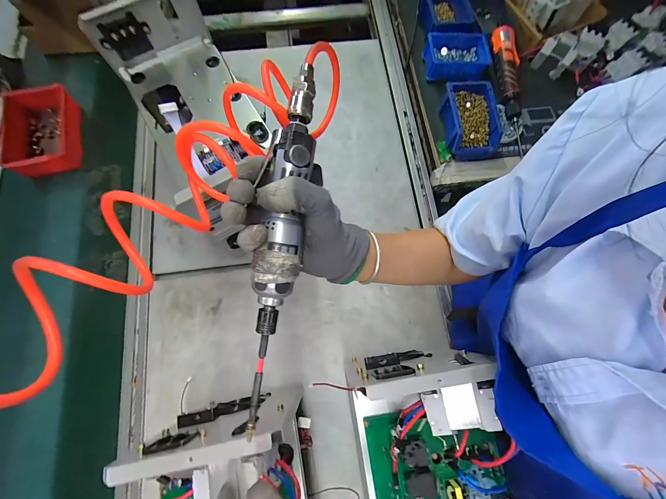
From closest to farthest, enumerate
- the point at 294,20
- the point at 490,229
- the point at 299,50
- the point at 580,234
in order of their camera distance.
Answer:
1. the point at 580,234
2. the point at 490,229
3. the point at 299,50
4. the point at 294,20

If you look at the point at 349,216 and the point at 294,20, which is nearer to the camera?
the point at 349,216

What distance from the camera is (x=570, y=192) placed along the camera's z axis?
0.21 metres

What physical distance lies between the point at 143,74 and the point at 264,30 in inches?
20.75

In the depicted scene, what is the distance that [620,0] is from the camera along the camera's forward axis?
2.684ft

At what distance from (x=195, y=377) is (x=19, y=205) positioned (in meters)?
0.54

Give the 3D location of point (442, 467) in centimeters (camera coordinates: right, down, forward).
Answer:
(13.6, 27.2, 36.4)

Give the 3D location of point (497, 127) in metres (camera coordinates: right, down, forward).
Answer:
(0.355, -0.265, 0.629)

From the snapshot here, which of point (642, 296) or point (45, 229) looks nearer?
point (642, 296)

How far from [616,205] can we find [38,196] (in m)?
0.98

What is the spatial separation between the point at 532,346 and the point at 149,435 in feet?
2.06

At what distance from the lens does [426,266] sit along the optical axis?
357 millimetres

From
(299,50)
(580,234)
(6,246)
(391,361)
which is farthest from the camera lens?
(299,50)

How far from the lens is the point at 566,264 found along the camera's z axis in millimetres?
214

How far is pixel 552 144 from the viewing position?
23.3 cm

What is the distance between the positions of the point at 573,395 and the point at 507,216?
0.503 feet

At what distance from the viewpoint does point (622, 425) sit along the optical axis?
0.600ft

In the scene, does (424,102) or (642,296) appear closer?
(642,296)

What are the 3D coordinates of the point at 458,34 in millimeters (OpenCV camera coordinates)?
(328, -563, 759)

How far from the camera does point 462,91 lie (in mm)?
657

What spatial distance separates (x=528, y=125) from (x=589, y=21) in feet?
1.10

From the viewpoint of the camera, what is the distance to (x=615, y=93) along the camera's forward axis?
20.6 centimetres

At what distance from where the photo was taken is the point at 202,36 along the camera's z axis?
554mm
